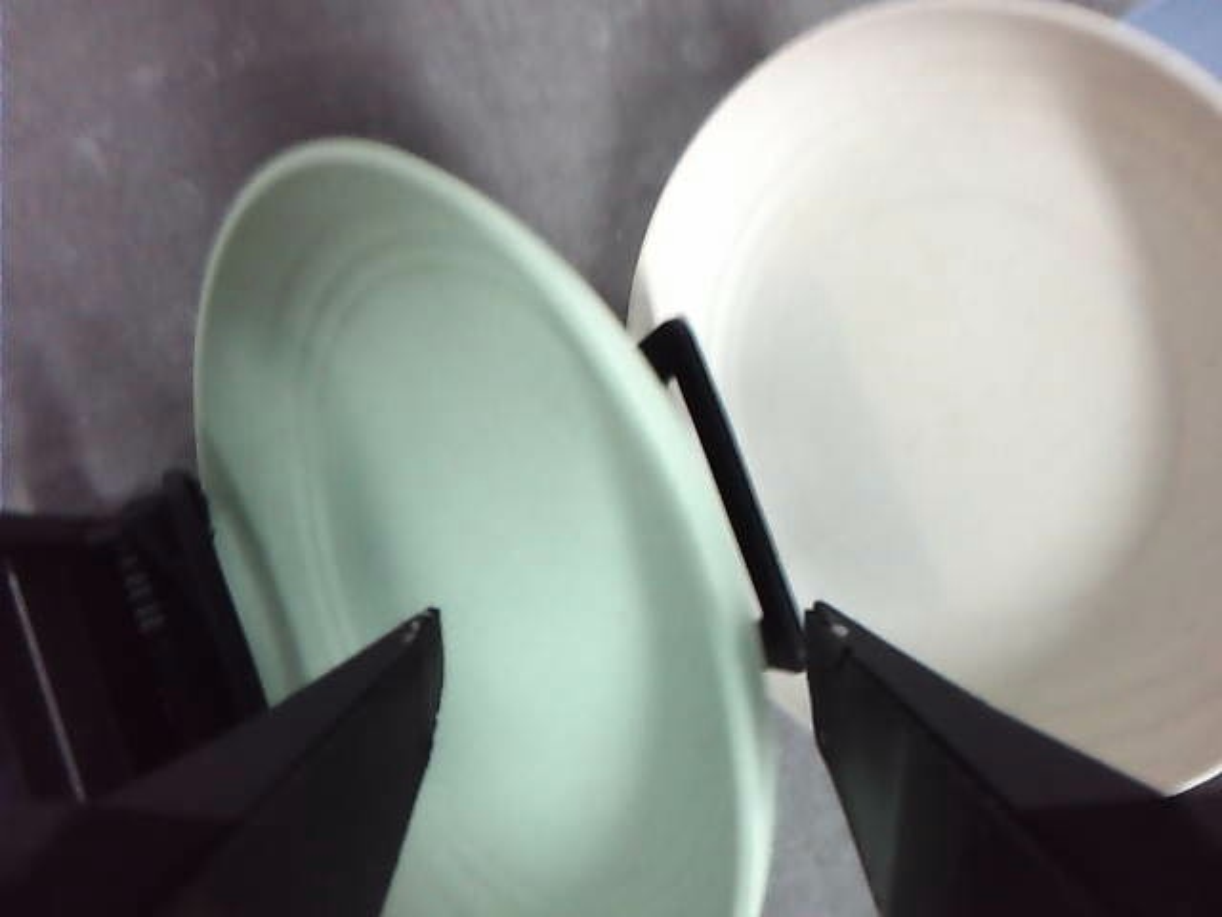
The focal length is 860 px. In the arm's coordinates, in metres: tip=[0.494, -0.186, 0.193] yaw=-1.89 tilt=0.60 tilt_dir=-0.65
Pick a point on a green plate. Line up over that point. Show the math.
Green plate: at (434, 428)
Spot straight below the gripper: (574, 636)
Error right in the image ~ -0.030 m
Error up in the image ~ 0.047 m
Image right, in the arm's axes = (cos(yaw), sin(yaw)) = (cos(-1.89), sin(-1.89)) = (-0.314, -0.949)
Image up, in the arm's axes = (-sin(yaw), cos(yaw)) = (0.949, -0.314)
Move = error right * image right + error up * image up = -0.030 * (-0.314, -0.949) + 0.047 * (0.949, -0.314) = (0.054, 0.014) m
New position = tip + move = (0.494, -0.186) + (0.054, 0.014) = (0.548, -0.172) m
Distance to move = sqrt(0.054**2 + 0.014**2) = 0.056 m
Lined up before the move (within 0.02 m)? 0.056 >= 0.02, so no
